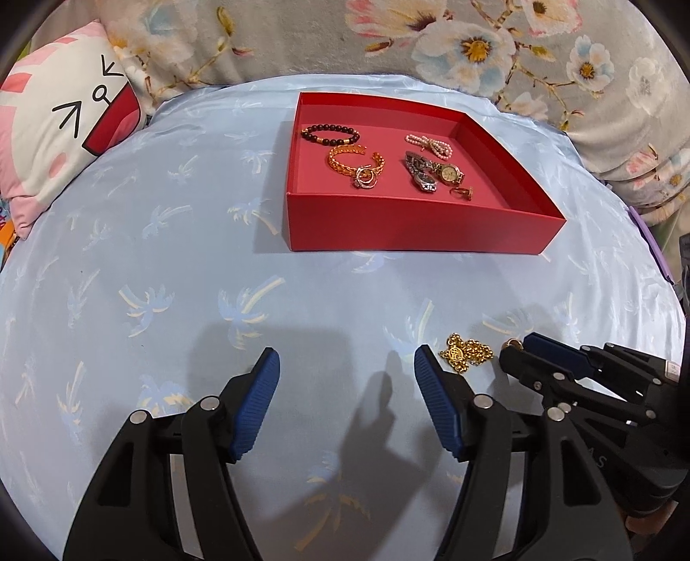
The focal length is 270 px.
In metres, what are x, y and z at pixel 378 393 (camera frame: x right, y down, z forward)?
(0.018, 0.061, 0.133)

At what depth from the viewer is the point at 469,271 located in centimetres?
19.2

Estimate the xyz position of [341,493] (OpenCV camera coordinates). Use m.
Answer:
(-0.002, 0.105, 0.099)

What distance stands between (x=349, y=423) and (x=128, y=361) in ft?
0.46

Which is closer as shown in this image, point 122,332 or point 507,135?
point 122,332

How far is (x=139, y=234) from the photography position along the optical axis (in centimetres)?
17.9

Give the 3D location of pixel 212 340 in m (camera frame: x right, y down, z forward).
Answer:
(-0.077, 0.035, 0.139)

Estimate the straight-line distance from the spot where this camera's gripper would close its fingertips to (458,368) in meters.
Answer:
0.07

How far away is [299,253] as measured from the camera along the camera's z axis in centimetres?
18.4

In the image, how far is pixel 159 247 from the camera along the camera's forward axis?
0.17 m

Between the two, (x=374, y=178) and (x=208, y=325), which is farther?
(x=374, y=178)

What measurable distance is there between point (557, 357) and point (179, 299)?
25.0cm

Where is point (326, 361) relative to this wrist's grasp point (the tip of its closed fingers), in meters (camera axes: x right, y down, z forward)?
(-0.010, 0.010, 0.011)

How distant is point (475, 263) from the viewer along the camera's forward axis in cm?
19.8

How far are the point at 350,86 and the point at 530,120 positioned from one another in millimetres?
457

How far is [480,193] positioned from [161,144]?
0.42 meters

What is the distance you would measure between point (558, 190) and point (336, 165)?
0.37 meters

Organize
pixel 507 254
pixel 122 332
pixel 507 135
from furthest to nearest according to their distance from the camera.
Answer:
1. pixel 507 135
2. pixel 507 254
3. pixel 122 332

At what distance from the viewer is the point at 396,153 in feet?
0.94

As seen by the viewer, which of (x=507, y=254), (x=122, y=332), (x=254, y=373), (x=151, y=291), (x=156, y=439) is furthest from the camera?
(x=507, y=254)

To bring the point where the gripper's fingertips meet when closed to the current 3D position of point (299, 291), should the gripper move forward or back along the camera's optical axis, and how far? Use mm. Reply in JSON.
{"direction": "forward", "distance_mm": 36}

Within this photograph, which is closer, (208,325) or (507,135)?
(208,325)

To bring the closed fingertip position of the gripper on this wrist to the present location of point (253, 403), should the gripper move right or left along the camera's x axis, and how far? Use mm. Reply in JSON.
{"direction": "left", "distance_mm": 32}

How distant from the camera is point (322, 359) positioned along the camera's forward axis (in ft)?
0.47

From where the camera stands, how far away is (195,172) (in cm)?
23.7

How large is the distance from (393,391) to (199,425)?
0.337ft

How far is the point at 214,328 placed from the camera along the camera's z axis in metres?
0.14
